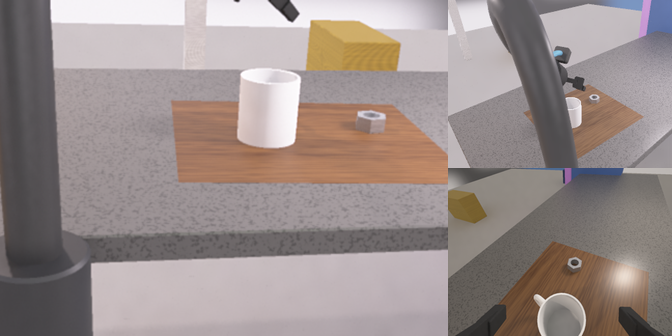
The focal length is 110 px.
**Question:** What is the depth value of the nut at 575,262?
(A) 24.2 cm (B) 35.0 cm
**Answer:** B

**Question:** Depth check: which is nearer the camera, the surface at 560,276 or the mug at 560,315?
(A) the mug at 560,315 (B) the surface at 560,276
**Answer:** A

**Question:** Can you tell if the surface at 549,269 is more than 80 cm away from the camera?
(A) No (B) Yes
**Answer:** A

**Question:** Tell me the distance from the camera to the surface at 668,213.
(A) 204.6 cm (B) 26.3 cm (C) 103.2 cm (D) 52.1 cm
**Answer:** D

